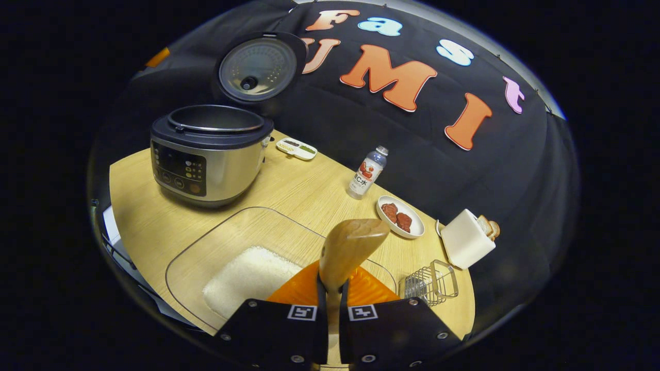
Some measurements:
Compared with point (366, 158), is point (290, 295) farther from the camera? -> no
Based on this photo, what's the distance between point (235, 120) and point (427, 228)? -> 755 millimeters
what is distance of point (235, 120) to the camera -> 318 millimeters
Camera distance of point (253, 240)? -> 255 millimeters
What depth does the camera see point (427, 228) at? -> 558 millimeters
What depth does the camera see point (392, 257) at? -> 348 millimeters
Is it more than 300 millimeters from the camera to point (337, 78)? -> yes
